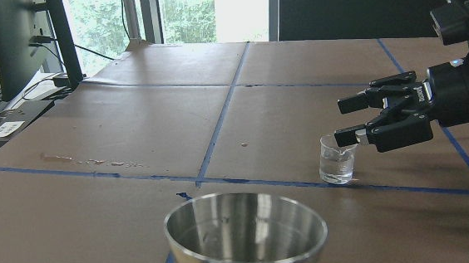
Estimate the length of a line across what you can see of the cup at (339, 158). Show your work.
True size ≈ 4.6 cm
Endpoints: (320, 158), (354, 159)
Apparent size = √((354 - 320)² + (159 - 158)²) = 34 px
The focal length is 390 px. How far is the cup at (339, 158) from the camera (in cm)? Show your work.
Depth = focal length · true size / apparent size = 390 · 4.6 / 34 = 52.8 cm
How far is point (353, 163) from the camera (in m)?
0.553
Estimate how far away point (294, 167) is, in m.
0.602
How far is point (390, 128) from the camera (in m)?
0.444
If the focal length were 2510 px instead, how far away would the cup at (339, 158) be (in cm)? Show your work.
Depth = focal length · true size / apparent size = 2510 · 4.6 / 34 = 339.6 cm
